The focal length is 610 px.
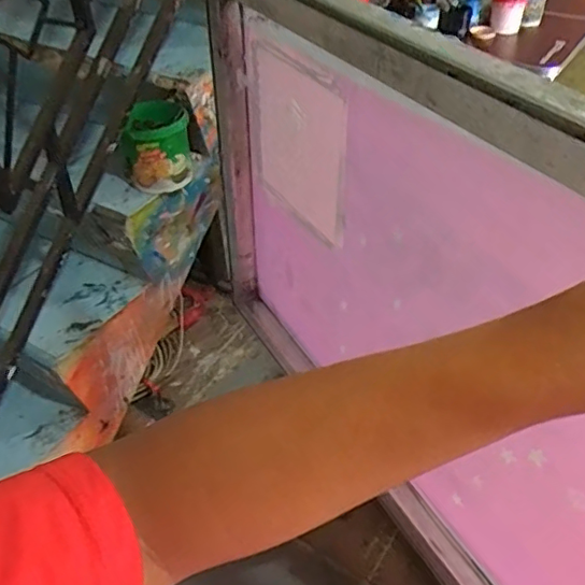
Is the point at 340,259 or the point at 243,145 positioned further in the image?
the point at 243,145

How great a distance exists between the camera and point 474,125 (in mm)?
358

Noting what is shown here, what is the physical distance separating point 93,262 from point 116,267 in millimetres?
55

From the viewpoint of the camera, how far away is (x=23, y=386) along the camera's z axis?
54.00 inches

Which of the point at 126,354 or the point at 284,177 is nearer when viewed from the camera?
the point at 284,177

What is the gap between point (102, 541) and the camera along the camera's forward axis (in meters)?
0.26

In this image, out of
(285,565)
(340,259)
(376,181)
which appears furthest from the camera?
(285,565)

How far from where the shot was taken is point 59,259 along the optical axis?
49.99 inches

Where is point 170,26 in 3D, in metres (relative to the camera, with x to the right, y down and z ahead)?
(-0.279, -0.609, 1.385)

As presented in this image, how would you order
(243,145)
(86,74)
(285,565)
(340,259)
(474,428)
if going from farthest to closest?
(285,565) > (86,74) > (243,145) > (340,259) > (474,428)

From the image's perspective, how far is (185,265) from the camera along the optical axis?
1550 mm

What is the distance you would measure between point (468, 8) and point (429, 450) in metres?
2.36

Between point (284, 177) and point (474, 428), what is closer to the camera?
point (474, 428)

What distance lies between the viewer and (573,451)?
40.4cm

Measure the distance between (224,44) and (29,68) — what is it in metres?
0.83

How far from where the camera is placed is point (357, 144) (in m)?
0.51

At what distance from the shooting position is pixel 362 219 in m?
0.54

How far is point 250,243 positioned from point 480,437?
1.859 ft

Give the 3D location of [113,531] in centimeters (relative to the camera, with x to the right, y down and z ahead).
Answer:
(-7.9, 10.5, 26.6)

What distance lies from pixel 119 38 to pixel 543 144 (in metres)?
1.12

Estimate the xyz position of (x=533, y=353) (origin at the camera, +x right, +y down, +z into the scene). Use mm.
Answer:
(96, 24, 240)

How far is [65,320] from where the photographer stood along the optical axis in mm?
1385

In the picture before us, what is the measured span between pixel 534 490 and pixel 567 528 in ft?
0.11
